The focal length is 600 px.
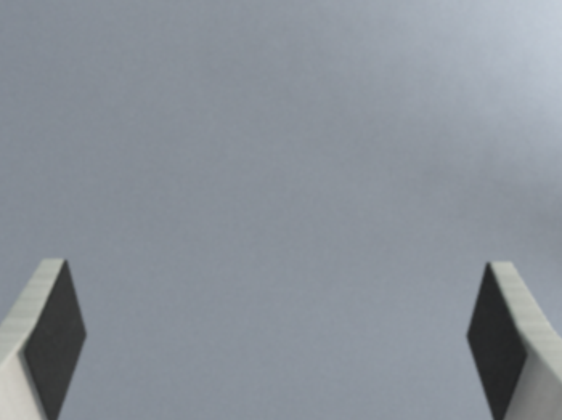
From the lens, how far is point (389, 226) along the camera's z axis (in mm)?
383

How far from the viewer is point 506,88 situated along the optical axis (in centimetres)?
32.6

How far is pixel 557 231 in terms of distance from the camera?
0.38 m

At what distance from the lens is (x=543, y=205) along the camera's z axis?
1.218ft

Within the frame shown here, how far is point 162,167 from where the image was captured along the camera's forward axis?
361mm

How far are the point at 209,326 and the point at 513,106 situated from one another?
25.4 cm

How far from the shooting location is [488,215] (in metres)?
0.38

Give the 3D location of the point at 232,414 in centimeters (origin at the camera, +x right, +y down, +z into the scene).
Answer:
(-4.0, 16.9, 50.2)

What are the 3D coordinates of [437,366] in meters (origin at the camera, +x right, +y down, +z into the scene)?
(0.119, 0.119, 0.461)

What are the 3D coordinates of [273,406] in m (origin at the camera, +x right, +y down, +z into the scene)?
(-0.006, 0.160, 0.494)

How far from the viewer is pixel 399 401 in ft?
1.60

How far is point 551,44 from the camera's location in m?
0.31

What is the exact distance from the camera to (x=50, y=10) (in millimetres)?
307
